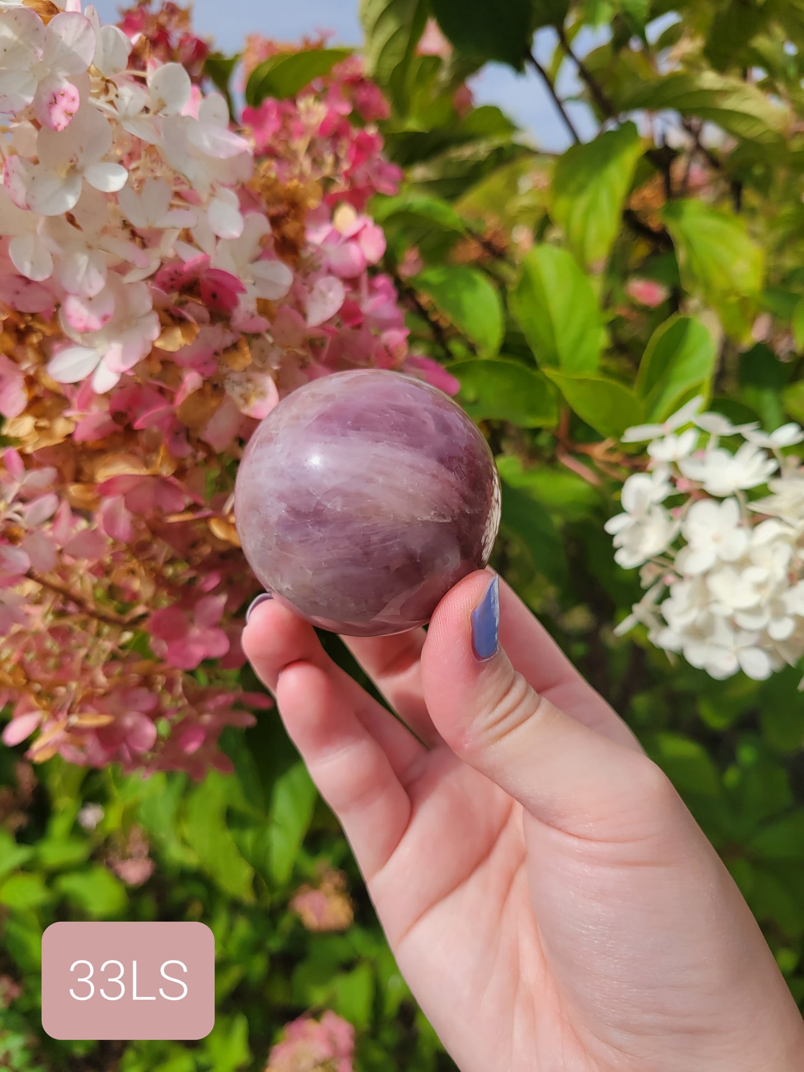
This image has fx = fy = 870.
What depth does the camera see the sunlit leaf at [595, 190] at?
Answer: 39.8 cm
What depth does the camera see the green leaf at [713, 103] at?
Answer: 41.6 cm
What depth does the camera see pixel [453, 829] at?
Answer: 39.2 cm
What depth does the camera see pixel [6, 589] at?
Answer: 30.0 cm
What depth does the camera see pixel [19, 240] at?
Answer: 26.0 cm
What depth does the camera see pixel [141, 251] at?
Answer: 26.7 cm
